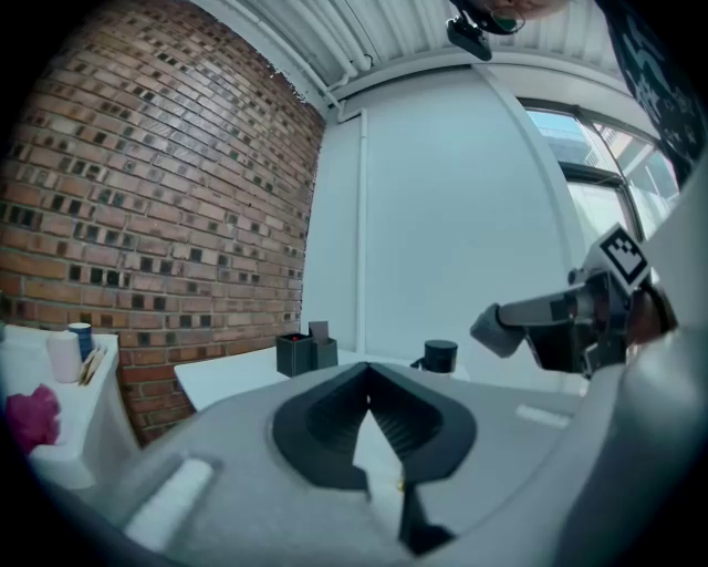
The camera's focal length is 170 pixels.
Prompt: How far from the camera would you say the surface at [252, 307] is?
Response: Approx. 657 millimeters

Prompt: Which is more close to camera, the surface at [323, 306] or the surface at [505, 217]?
Response: The surface at [505, 217]

Prompt: What's the front-to-back distance from the surface at [482, 177] to the surface at [288, 172], relative to the camera?
Response: Approx. 231 millimeters

Prompt: Of the two, the surface at [353, 130] and the surface at [238, 216], which one is farther back?
Response: The surface at [353, 130]

